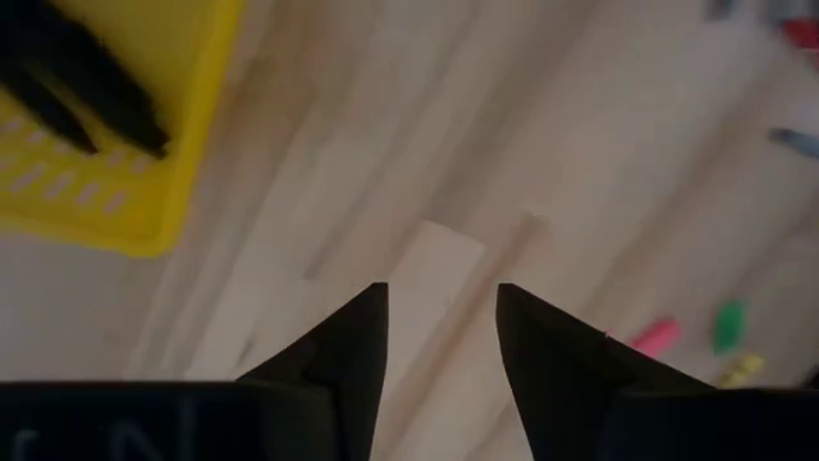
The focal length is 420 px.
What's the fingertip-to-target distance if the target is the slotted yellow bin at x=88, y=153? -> 0.12 meters.
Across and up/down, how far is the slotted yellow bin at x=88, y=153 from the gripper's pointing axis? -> Left 0.11 meters, up 0.04 meters.
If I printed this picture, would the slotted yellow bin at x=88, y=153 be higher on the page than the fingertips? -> Yes.
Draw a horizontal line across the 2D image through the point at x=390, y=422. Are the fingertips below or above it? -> Above.
